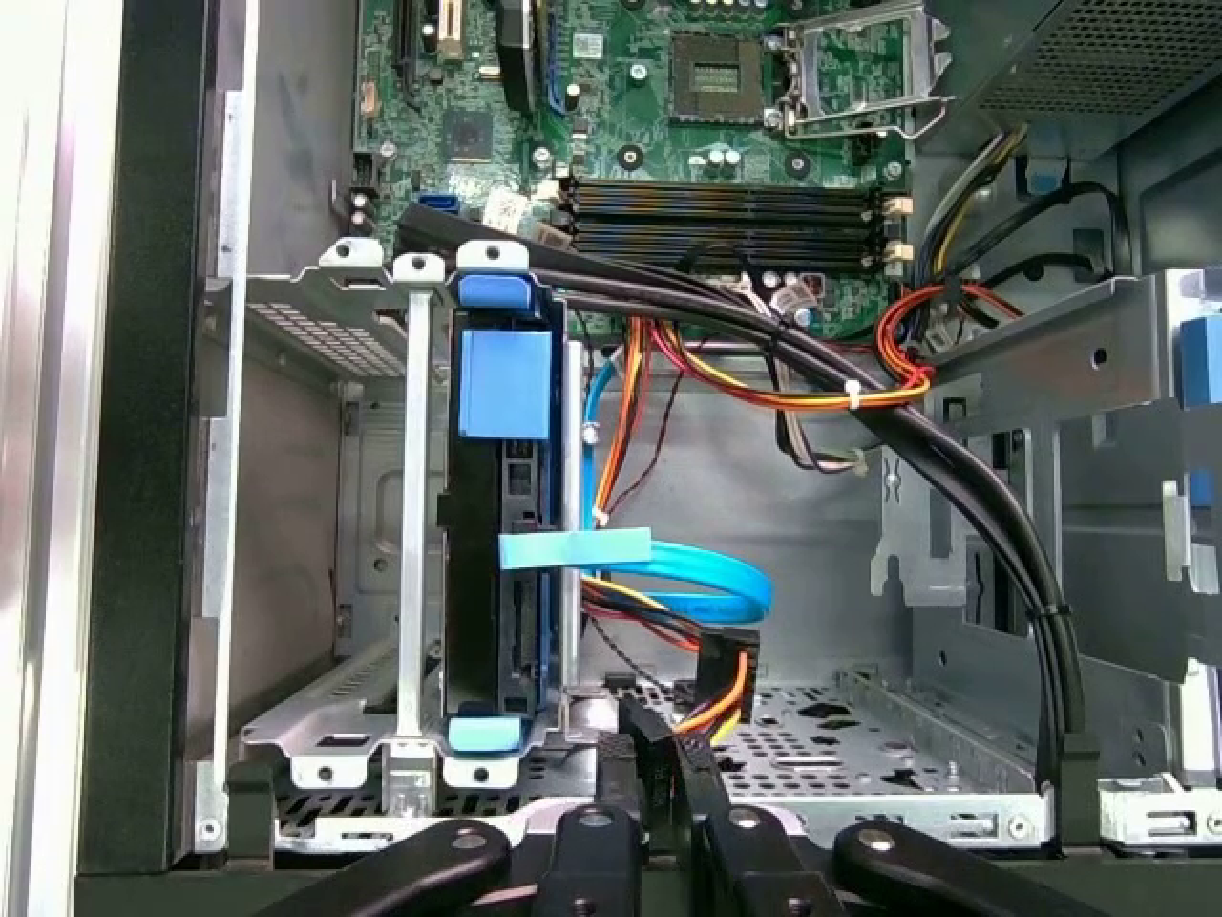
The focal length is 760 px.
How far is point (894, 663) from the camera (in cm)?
34.0
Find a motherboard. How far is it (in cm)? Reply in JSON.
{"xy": [625, 138], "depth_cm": 33.2}
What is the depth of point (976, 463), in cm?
22.7
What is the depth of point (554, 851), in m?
0.101
